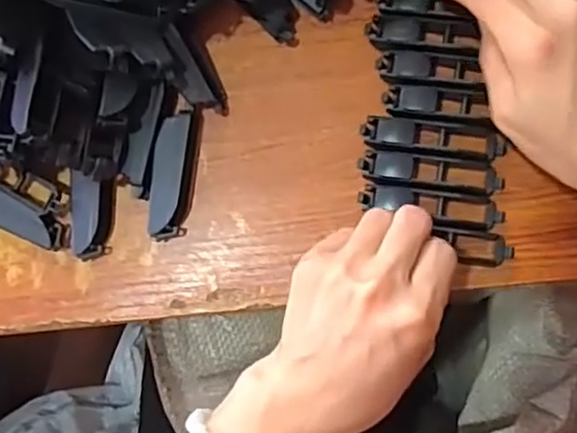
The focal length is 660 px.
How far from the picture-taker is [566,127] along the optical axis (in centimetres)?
28.5

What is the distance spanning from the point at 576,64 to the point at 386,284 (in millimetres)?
124

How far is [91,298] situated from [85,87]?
0.117 metres

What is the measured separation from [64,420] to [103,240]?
371 millimetres

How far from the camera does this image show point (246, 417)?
30.3cm

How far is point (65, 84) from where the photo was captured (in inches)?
13.29

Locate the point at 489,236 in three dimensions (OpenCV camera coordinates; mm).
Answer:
(108, 11, 352)

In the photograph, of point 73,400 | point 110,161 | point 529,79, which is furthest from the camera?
point 73,400

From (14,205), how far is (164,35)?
12.6cm

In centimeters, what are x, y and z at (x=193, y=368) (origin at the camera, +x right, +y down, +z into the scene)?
(-6.9, 11.0, 47.4)

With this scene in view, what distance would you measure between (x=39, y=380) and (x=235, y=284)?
0.686 meters

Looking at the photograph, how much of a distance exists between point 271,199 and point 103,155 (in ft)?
0.309

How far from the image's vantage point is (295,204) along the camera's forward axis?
370 mm

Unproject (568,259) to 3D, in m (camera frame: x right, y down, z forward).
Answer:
(0.150, 0.023, 0.349)

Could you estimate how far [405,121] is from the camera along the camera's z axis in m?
0.353

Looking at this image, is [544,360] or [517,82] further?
[544,360]

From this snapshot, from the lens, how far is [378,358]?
0.920 feet

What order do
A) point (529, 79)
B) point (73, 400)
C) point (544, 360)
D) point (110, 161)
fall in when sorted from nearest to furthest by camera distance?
point (529, 79), point (110, 161), point (544, 360), point (73, 400)

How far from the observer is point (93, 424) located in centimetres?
68.8

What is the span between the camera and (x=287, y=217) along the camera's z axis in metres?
0.370

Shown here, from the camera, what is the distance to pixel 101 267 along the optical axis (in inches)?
14.69

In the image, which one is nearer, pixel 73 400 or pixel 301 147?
pixel 301 147
